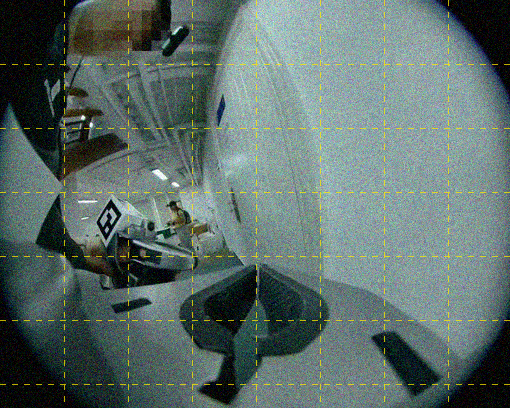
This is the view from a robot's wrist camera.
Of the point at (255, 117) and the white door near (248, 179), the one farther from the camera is the white door near (248, 179).
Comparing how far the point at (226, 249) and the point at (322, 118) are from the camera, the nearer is the point at (322, 118).
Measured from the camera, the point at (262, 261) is 95.2 cm away.
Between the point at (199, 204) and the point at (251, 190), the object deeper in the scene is the point at (199, 204).
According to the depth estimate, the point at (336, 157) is 26.0 cm from the camera.
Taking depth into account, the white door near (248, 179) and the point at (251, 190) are 7.2 cm apart.
